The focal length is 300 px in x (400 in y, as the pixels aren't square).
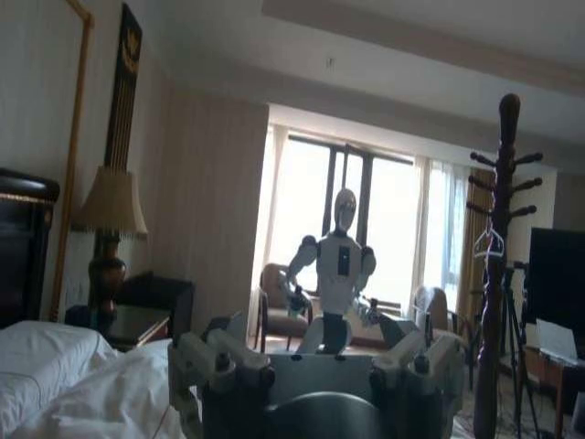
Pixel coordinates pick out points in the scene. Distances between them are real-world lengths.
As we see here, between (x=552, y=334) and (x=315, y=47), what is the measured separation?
321.5 cm

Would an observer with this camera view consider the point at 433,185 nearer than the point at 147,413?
No

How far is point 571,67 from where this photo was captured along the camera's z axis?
2.804 meters

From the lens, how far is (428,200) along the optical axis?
4770 millimetres

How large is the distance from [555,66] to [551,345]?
81.33 inches

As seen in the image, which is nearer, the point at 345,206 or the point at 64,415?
the point at 64,415

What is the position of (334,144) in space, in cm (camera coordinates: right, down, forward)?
(59.1, -94.0, 483.9)

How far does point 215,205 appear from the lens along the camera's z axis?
3.459m

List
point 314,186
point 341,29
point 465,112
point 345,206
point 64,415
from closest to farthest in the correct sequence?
point 64,415
point 345,206
point 341,29
point 465,112
point 314,186

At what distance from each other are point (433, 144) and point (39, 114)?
3.925 meters

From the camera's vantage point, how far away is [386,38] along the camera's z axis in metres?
2.619

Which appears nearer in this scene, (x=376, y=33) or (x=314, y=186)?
(x=376, y=33)

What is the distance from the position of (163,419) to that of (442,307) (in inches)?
153.54

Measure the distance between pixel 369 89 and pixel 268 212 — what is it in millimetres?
1935

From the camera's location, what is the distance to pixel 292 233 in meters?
4.660

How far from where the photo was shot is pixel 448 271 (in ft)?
15.645

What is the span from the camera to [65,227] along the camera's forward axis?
1.787 meters

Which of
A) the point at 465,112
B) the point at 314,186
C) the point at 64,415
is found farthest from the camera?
the point at 314,186

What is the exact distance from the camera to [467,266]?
478.2 centimetres

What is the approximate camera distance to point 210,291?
3.388m

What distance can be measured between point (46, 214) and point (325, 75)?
2.644 meters

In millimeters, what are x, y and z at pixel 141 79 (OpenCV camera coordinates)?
(-1393, -947, 2632)

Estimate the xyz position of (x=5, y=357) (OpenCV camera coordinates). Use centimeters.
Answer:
(-106.5, 37.3, 107.8)
